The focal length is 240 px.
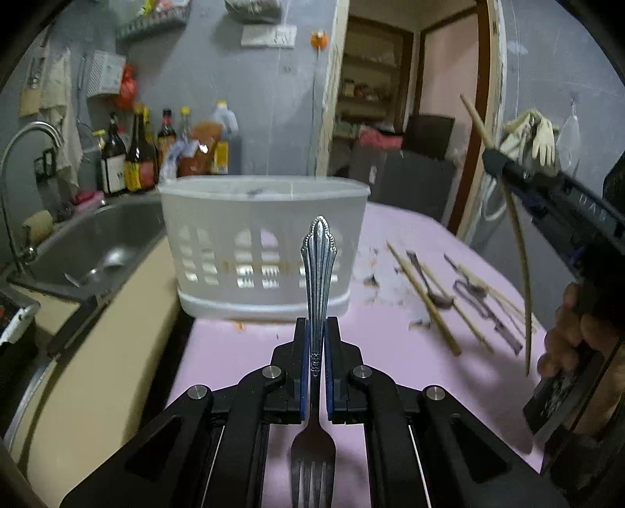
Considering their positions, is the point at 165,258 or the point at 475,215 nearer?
the point at 165,258

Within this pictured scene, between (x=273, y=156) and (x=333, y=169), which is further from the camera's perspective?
(x=333, y=169)

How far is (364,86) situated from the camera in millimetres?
1637

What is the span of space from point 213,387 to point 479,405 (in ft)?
0.763

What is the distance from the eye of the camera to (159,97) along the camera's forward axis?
0.542 meters

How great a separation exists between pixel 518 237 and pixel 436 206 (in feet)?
4.430

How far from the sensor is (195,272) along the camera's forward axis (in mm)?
200

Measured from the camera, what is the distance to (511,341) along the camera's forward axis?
0.725ft

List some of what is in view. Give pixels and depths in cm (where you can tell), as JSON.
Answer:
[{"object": "steel sink", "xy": [93, 250]}, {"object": "white slotted utensil basket", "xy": [234, 242], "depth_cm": 18.1}, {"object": "steel fork", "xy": [317, 274], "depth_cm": 10.6}, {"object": "pink table cover", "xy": [242, 352], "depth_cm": 19.5}, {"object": "spoon", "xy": [436, 298], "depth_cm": 28.1}, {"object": "tap", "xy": [44, 126]}]

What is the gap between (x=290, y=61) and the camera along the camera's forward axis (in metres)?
0.556

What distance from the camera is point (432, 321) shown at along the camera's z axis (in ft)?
0.818

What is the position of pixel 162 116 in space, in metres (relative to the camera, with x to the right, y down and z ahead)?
(-0.517, -0.503, 0.583)

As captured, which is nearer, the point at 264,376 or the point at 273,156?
the point at 264,376

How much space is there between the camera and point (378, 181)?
1.188 metres

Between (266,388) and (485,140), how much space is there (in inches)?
8.51

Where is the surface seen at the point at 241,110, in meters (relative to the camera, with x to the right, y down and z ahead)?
(-0.231, -0.489, 0.629)

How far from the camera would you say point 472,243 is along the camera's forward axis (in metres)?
0.963

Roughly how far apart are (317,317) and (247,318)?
0.130m
